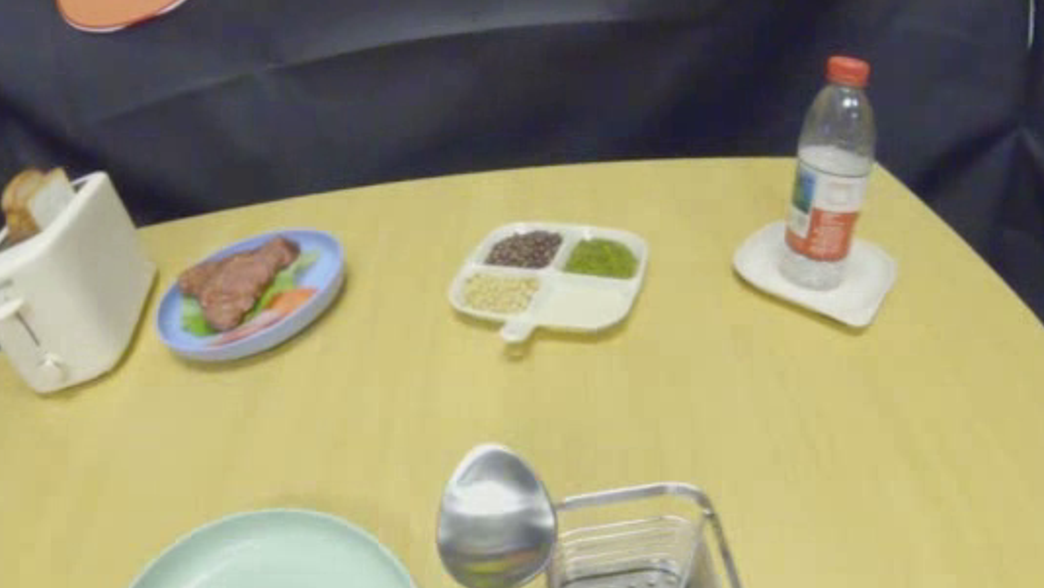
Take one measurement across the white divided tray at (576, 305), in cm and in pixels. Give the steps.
Physical size ≈ 16.3 cm
Edge pixels: (451, 282), (641, 282)
Apparent size = 641 - 451 = 190 px
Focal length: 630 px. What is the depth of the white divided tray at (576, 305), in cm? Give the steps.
Depth = focal length × physical size / apparent size = 630 × 16.3 / 190 = 54.0 cm
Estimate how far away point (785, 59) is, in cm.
73.9
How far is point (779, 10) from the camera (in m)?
0.680
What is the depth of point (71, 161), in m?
0.766
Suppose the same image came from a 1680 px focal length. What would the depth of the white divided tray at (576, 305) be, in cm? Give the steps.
Depth = focal length × physical size / apparent size = 1680 × 16.3 / 190 = 144.1 cm
